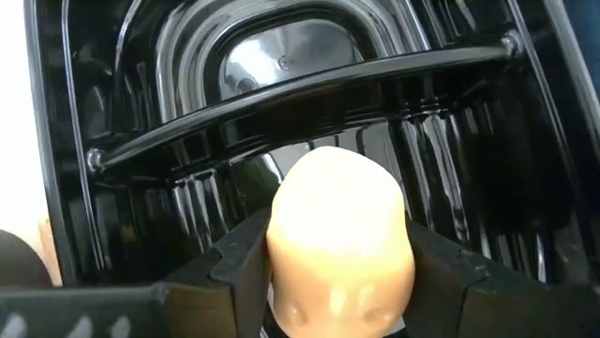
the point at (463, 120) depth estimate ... 12.2 cm
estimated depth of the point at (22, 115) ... 15.1 cm
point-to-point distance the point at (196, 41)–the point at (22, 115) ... 9.8 cm
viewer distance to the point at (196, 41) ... 13.9 cm
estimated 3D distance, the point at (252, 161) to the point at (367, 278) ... 7.8 cm
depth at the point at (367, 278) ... 6.9 cm
